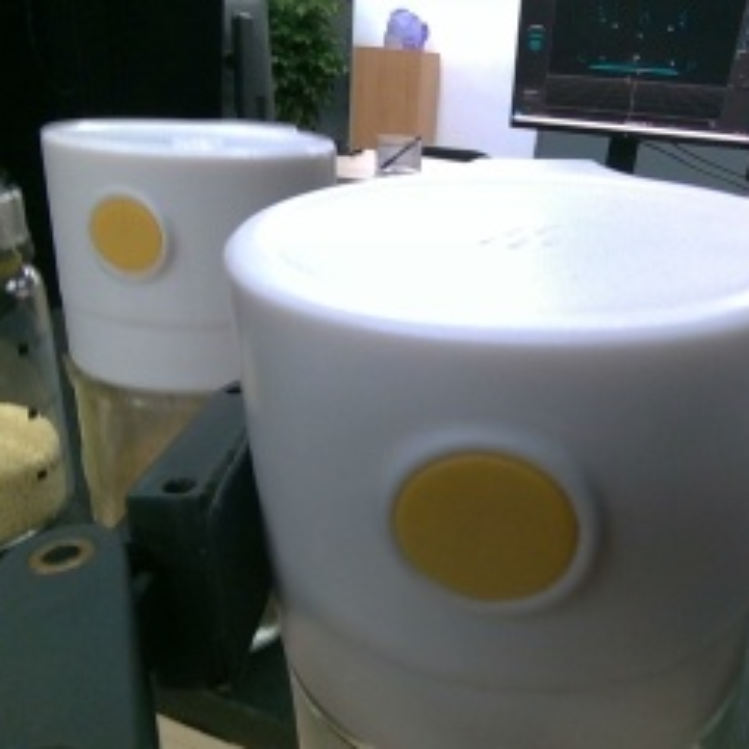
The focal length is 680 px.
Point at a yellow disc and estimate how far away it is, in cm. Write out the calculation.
Position in the image: (482, 510)
Opposite edges: (394, 527), (575, 527)
Apparent span = 575 - 394 = 181 px
Actual span ≈ 1.5 cm
Depth = focal length * actual span / apparent span = 680 * 1.5 / 181 = 5.6 cm
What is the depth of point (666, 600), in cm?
6.3
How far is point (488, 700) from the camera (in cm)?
6.6
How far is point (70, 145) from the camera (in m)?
0.122
